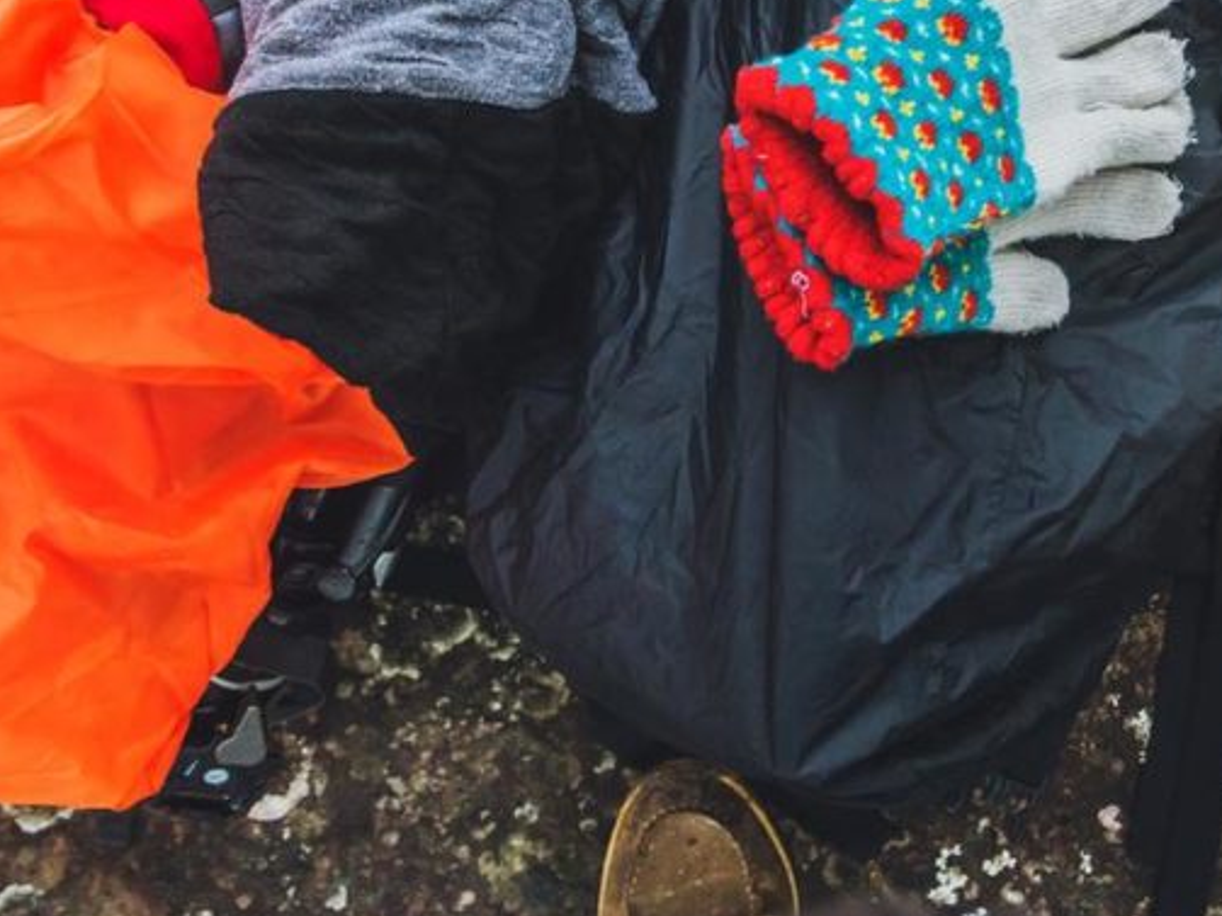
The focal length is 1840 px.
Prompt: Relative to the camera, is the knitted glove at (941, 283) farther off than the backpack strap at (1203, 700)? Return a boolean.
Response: false

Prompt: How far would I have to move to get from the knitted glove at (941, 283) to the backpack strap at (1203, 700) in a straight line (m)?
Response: about 0.349 m

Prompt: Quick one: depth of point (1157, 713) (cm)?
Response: about 97.7 cm

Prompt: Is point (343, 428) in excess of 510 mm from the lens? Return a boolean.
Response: true

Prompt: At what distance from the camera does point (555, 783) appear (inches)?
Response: about 39.7 in

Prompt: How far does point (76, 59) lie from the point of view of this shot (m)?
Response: about 0.706 m

